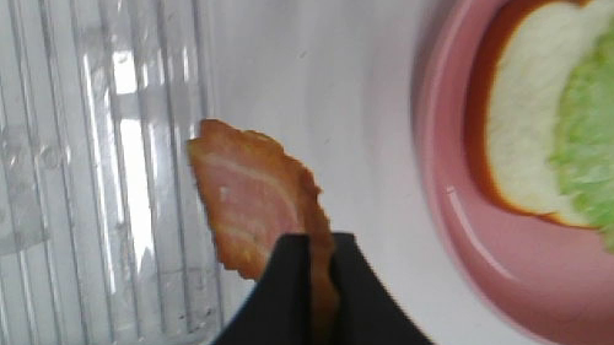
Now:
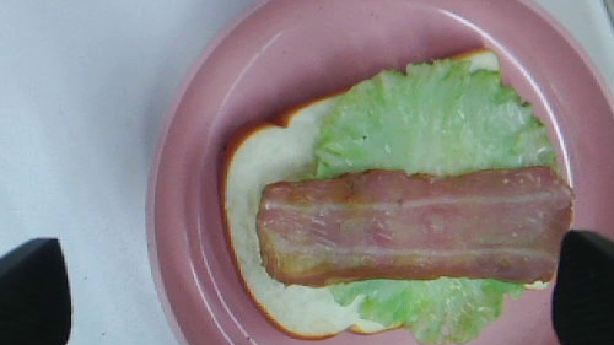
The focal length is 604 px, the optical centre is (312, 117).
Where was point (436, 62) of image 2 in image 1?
out of view
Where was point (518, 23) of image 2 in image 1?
out of view
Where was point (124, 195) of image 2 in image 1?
[389, 20]
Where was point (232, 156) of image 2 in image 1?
[519, 19]
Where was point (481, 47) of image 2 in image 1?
out of view
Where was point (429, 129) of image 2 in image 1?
out of view
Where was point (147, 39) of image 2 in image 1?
out of view
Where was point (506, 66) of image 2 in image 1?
out of view
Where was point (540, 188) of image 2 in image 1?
out of view
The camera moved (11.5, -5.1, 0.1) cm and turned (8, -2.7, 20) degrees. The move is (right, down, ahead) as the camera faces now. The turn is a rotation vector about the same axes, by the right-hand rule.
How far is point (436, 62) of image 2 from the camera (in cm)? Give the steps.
Same point in image 1: out of view, so can't triangulate
Depth ~ 25.5 cm
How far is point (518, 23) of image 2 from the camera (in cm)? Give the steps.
Same point in image 1: out of view, so can't triangulate
Depth ~ 26.6 cm
